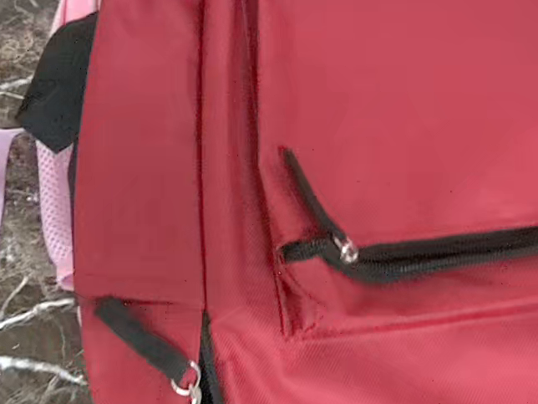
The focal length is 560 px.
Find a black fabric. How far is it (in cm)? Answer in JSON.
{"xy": [54, 99], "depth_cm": 28.2}
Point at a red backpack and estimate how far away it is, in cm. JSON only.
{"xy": [494, 356], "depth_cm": 24.9}
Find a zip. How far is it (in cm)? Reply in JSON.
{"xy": [383, 263], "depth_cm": 24.7}
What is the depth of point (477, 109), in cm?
26.6
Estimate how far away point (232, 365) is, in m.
0.24
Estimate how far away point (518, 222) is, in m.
0.26
